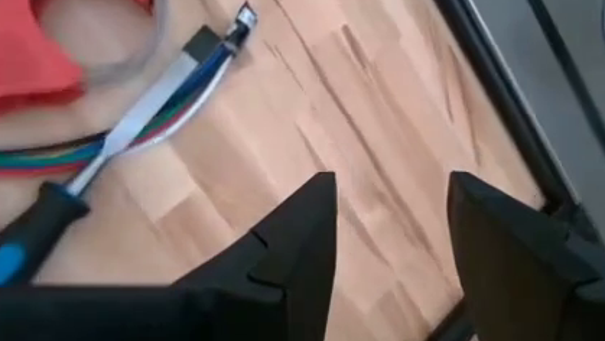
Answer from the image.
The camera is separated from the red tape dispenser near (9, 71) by 9 inches.
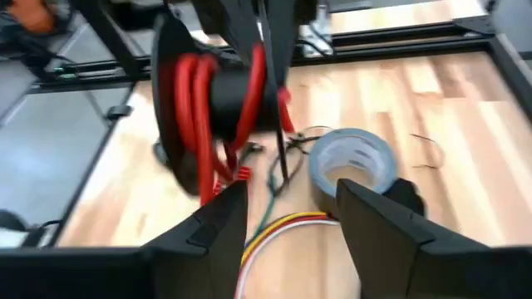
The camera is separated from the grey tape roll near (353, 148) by 15 inches.
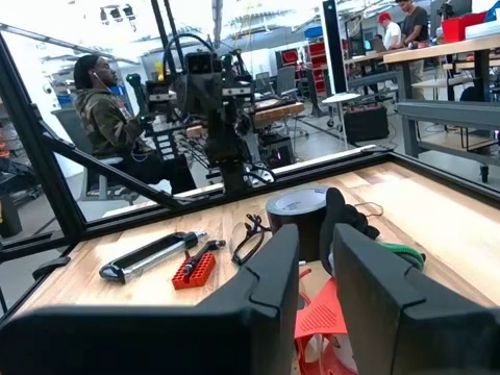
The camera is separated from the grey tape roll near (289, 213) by 17 inches.
